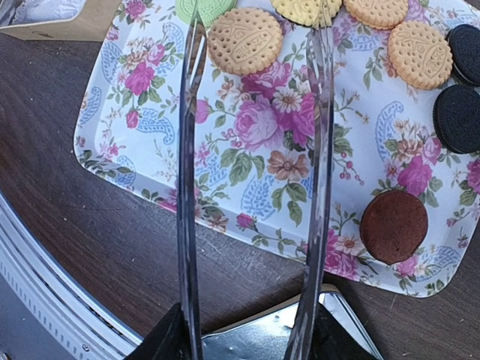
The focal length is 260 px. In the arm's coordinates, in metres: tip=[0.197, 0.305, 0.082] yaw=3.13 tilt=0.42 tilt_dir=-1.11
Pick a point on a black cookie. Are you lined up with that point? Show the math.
Black cookie: pixel (457, 104)
Going straight down, the gripper lands at: (269, 255)
Offset right in the picture ~ 0.127 m
Offset up in the picture ~ 0.097 m
Picture right, in the arm's axes = (cos(yaw), sin(yaw)) = (cos(3.13), sin(3.13)) = (-1.000, 0.012)
Picture up, in the arm's axes = (-sin(yaw), cos(yaw)) = (-0.012, -1.000)
Move = offset right * picture right + offset up * picture up = 0.127 * (-1.000, 0.012) + 0.097 * (-0.012, -1.000) = (-0.128, -0.095) m
New position = tip + move = (0.197, 0.305) + (-0.128, -0.095) = (0.069, 0.210) m
Length of the move = sqrt((-0.128)**2 + (-0.095)**2) = 0.159 m
Lined up (within 0.02 m)? 0.159 >= 0.02, so no
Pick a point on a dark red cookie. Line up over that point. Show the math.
Dark red cookie: pixel (394, 225)
Going straight down, the gripper lands at: (269, 255)
Offset right in the picture ~ 0.076 m
Offset up in the picture ~ 0.024 m
Picture right, in the arm's axes = (cos(yaw), sin(yaw)) = (cos(3.13), sin(3.13)) = (-1.000, 0.012)
Picture up, in the arm's axes = (-sin(yaw), cos(yaw)) = (-0.012, -1.000)
Move = offset right * picture right + offset up * picture up = 0.076 * (-1.000, 0.012) + 0.024 * (-0.012, -1.000) = (-0.076, -0.023) m
New position = tip + move = (0.197, 0.305) + (-0.076, -0.023) = (0.121, 0.282) m
Length of the move = sqrt((-0.076)**2 + (-0.023)**2) = 0.079 m
Lined up already (within 0.02 m)? 0.079 >= 0.02, so no
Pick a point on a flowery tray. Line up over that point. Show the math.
Flowery tray: pixel (256, 118)
Going straight down, the gripper lands at: (269, 255)
Offset right in the picture ~ -0.006 m
Offset up in the picture ~ 0.088 m
Picture right, in the arm's axes = (cos(yaw), sin(yaw)) = (cos(3.13), sin(3.13)) = (-1.000, 0.012)
Picture up, in the arm's axes = (-sin(yaw), cos(yaw)) = (-0.012, -1.000)
Move = offset right * picture right + offset up * picture up = -0.006 * (-1.000, 0.012) + 0.088 * (-0.012, -1.000) = (0.005, -0.088) m
New position = tip + move = (0.197, 0.305) + (0.005, -0.088) = (0.202, 0.217) m
Length of the move = sqrt(0.005**2 + (-0.088)**2) = 0.088 m
Lined up already (within 0.02 m)? 0.088 >= 0.02, so no
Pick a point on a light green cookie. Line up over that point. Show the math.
Light green cookie: pixel (211, 9)
Going straight down, the gripper lands at: (269, 255)
Offset right in the picture ~ -0.033 m
Offset up in the picture ~ 0.166 m
Picture right, in the arm's axes = (cos(yaw), sin(yaw)) = (cos(3.13), sin(3.13)) = (-1.000, 0.012)
Picture up, in the arm's axes = (-sin(yaw), cos(yaw)) = (-0.012, -1.000)
Move = offset right * picture right + offset up * picture up = -0.033 * (-1.000, 0.012) + 0.166 * (-0.012, -1.000) = (0.031, -0.166) m
New position = tip + move = (0.197, 0.305) + (0.031, -0.166) = (0.228, 0.139) m
Length of the move = sqrt(0.031**2 + (-0.166)**2) = 0.169 m
Lined up already (within 0.02 m)? 0.169 >= 0.02, so no
